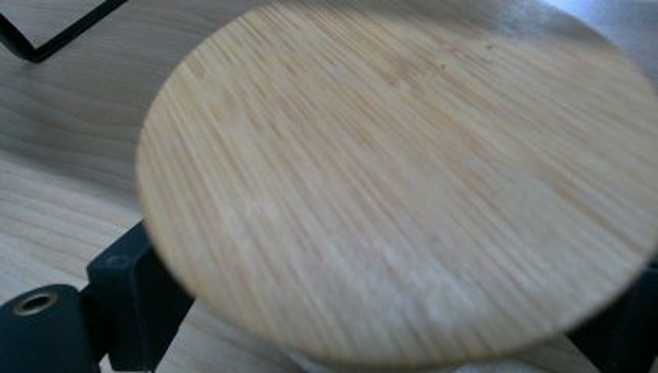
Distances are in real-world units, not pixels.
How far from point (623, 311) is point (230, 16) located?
0.280 metres

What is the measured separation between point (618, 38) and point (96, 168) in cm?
30.0

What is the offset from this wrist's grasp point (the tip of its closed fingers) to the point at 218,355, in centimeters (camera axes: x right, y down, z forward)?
(-4.8, 5.3, 0.6)

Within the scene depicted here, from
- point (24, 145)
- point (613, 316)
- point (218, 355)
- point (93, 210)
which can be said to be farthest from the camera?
point (24, 145)

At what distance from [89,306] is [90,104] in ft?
0.629

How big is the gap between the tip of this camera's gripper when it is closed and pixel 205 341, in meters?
0.074

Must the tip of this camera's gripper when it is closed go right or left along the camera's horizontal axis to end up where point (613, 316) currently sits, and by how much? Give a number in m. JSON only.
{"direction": "right", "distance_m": 0.048}

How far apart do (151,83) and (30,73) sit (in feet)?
0.330

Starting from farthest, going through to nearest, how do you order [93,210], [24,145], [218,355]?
1. [24,145]
2. [93,210]
3. [218,355]

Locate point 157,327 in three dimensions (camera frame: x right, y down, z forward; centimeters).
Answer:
(-3.8, 3.2, 7.5)

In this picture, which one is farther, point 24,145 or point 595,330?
point 24,145

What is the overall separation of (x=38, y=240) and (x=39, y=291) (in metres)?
0.119

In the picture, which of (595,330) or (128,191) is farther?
(128,191)

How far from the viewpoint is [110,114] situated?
20.3cm

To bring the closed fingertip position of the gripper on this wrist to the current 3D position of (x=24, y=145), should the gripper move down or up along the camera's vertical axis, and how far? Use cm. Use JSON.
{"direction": "up", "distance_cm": 3.1}

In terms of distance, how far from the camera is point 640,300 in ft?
0.208

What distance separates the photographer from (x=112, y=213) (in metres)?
0.160

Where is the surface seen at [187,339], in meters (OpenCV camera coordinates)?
(-0.052, 0.056, 0.123)

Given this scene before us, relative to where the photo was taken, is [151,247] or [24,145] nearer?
[151,247]

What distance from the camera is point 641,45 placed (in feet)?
0.616

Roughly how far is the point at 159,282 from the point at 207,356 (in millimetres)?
58

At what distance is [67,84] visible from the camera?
0.226 meters

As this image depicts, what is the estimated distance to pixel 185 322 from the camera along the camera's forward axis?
12.7 centimetres

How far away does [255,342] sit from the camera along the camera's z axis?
0.394ft

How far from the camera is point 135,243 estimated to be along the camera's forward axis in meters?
0.074

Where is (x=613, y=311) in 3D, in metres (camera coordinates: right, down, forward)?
(0.057, 0.025, 0.067)

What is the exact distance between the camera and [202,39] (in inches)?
9.53
